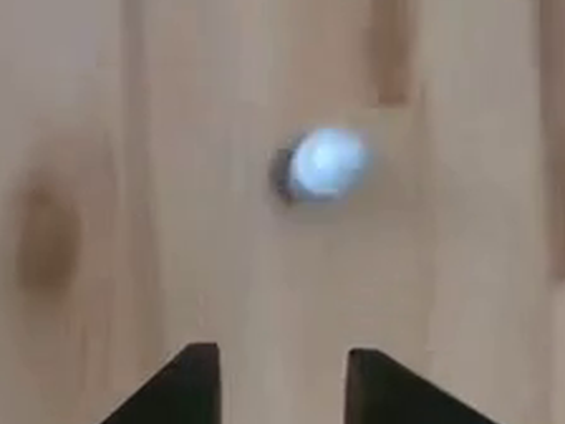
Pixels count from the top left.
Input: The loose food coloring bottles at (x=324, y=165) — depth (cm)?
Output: 21.0 cm
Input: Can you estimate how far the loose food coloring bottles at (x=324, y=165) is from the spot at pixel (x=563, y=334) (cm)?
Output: 11.0 cm
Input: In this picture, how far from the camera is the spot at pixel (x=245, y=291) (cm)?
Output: 24.2 cm
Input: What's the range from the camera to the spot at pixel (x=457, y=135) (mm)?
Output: 262 mm
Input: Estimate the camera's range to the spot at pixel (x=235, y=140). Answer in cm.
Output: 24.4 cm
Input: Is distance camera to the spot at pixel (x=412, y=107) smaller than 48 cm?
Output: Yes
